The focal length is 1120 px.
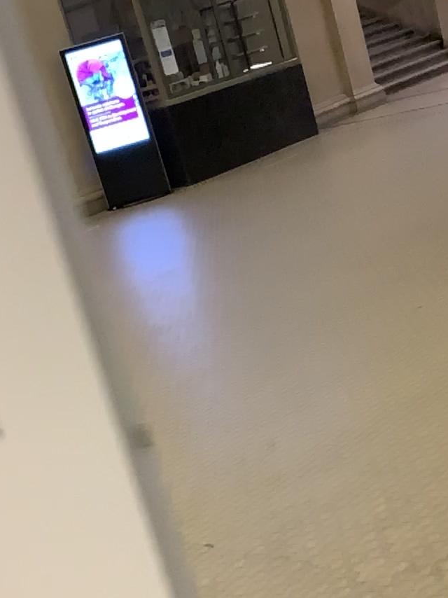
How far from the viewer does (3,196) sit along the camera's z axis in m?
1.23

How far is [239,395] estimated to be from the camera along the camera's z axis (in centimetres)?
466

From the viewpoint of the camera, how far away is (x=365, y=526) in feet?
10.6

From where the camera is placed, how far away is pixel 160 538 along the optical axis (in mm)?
1287

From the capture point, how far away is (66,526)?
1391mm

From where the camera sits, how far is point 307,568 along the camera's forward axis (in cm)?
307

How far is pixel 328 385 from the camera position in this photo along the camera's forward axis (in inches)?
179

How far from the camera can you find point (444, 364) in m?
4.42
